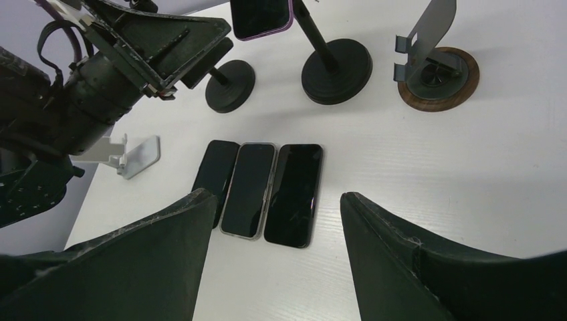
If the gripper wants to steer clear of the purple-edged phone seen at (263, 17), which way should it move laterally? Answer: Right
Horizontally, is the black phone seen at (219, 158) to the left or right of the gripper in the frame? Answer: Left
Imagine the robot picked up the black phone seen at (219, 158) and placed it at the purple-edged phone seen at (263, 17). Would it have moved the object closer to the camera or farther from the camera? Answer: Closer
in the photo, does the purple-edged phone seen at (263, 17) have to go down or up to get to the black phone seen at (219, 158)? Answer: Down
